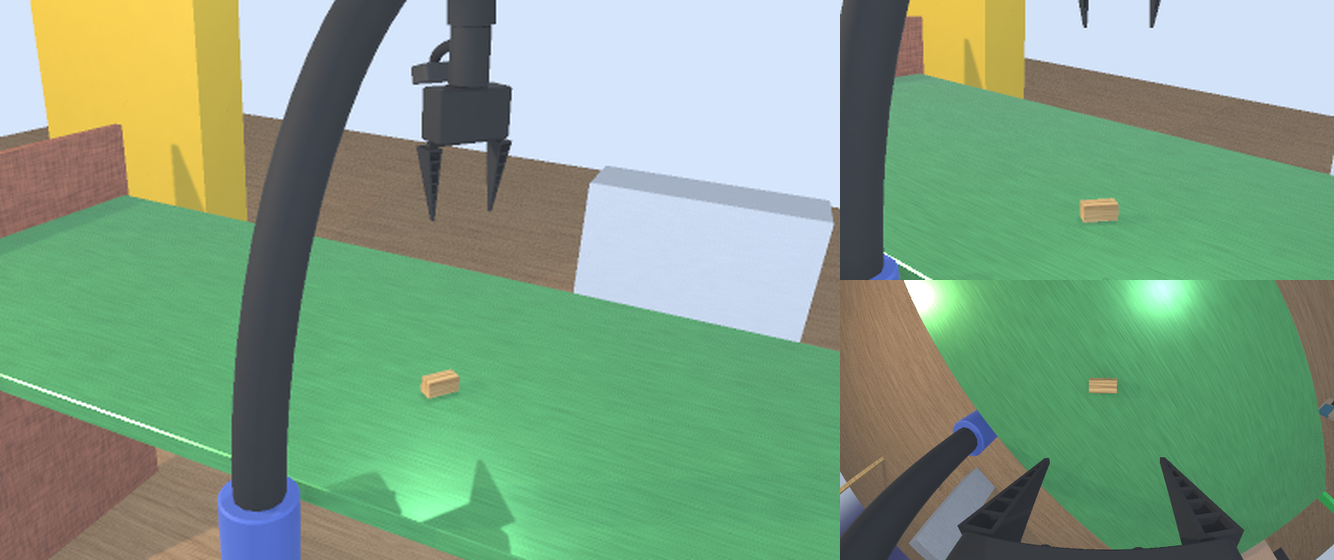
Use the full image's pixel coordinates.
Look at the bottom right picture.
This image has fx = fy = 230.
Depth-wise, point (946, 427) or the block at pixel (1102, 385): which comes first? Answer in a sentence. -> The block at pixel (1102, 385) is nearer.
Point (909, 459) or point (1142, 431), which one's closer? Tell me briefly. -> Should be point (1142, 431).
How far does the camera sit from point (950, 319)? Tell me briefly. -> Roughly 40.6 cm from the viewpoint.
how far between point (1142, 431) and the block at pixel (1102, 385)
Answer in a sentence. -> I get 12.8 cm.
